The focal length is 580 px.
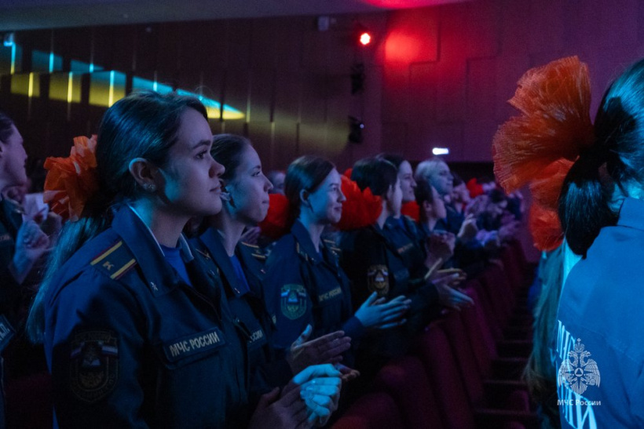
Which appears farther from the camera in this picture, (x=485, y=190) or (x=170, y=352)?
(x=485, y=190)

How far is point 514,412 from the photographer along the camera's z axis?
7.22 ft

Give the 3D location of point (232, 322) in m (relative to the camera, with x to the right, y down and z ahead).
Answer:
(-0.20, 0.24, 1.28)

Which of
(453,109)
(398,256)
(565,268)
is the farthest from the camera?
(453,109)

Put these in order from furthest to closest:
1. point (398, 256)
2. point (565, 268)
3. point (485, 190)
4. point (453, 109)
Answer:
point (453, 109)
point (485, 190)
point (398, 256)
point (565, 268)

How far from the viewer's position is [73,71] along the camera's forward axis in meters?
9.50

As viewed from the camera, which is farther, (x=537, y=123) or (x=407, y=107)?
(x=407, y=107)

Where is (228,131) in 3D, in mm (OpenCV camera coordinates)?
(-1413, -1254, 8789)

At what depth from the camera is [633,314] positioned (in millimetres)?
687

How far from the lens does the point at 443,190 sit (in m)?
4.49

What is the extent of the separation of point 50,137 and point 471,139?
22.1ft

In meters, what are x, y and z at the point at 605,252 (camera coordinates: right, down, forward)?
(0.38, 0.05, 0.79)

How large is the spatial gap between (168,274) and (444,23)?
7543mm

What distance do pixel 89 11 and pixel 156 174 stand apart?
8510mm

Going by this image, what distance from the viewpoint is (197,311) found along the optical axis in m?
1.14

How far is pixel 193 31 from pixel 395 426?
27.7ft

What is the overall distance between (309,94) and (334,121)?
0.57 metres

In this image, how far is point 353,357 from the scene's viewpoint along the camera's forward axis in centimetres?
236

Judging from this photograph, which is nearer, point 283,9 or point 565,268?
point 565,268

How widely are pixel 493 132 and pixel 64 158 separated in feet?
22.0

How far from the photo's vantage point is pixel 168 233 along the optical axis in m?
1.21

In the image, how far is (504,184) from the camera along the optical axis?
3.53 feet

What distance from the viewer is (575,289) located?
0.85 m
